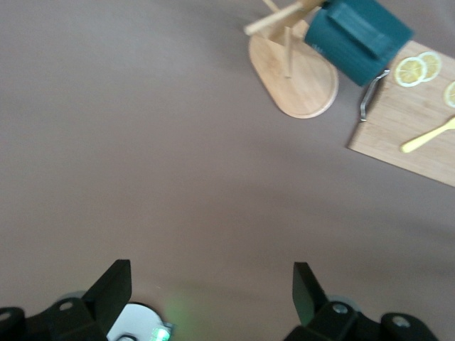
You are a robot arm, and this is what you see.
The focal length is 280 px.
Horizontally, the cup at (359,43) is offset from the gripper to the right.
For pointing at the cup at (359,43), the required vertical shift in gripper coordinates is up.
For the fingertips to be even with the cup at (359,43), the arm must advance 5.7in.
